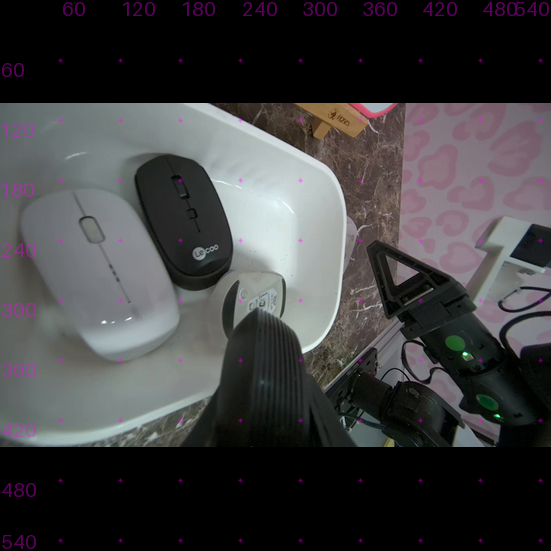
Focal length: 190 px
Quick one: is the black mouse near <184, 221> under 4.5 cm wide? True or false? false
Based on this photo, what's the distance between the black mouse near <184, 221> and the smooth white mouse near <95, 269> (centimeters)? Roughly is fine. About 6 cm.
